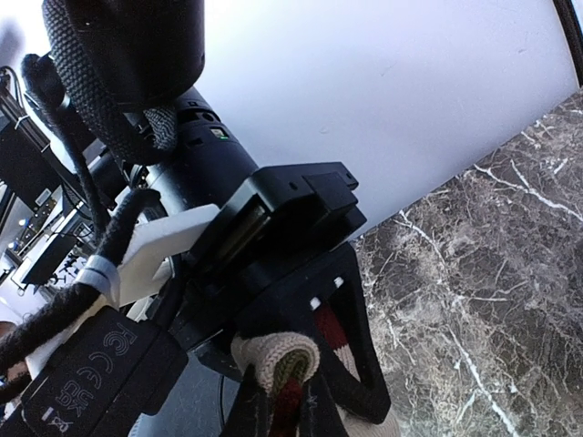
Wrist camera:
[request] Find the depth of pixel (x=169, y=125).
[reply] ~0.118 m
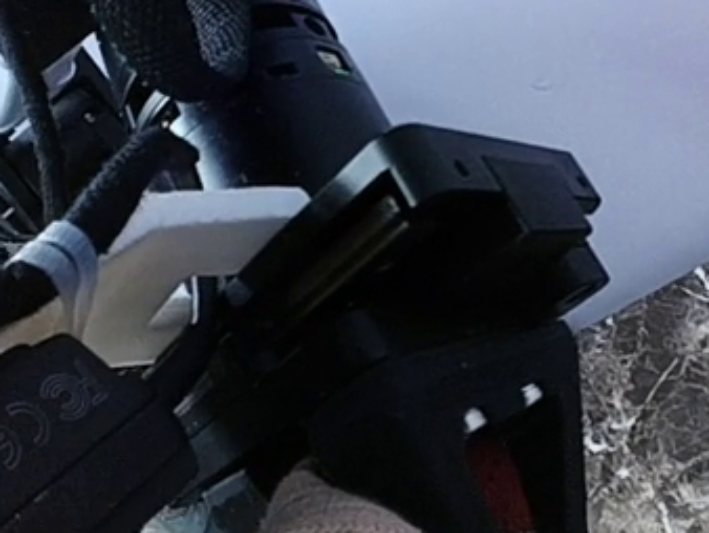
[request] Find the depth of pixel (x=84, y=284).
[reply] ~0.087 m
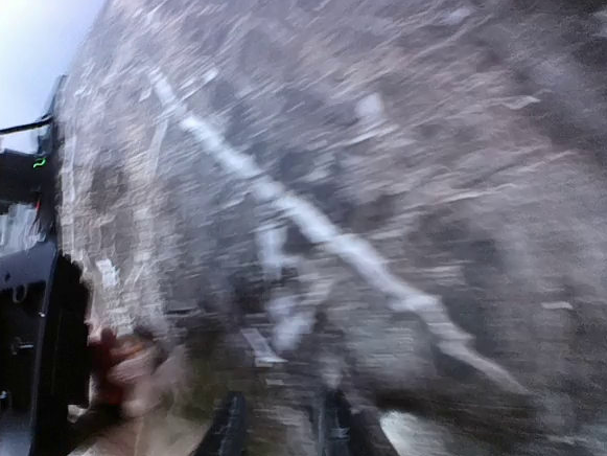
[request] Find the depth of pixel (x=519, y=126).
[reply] ~0.077 m
